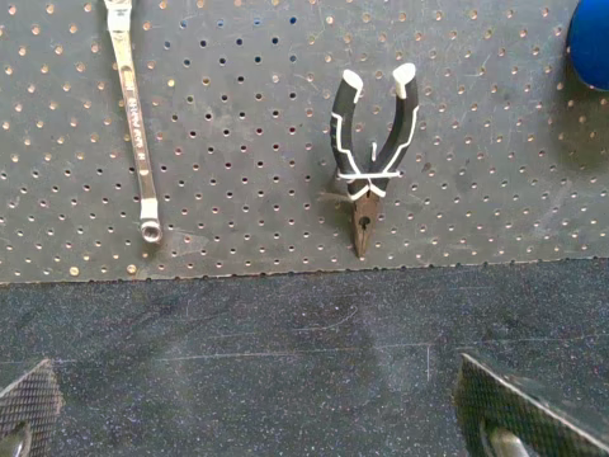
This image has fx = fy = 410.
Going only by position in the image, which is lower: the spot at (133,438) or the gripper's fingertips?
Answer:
The spot at (133,438)
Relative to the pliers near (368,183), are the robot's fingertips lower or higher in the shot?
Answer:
Lower
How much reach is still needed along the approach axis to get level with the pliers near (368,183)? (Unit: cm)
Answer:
22.5 cm
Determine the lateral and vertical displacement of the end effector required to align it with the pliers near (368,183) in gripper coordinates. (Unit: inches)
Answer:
Right: 3.1 in and down: 1.3 in
